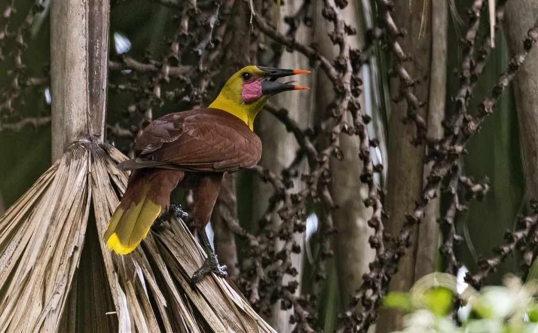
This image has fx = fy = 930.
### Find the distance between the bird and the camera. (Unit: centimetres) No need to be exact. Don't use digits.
One hundred twenty-eight centimetres.

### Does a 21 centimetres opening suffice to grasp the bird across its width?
Yep.

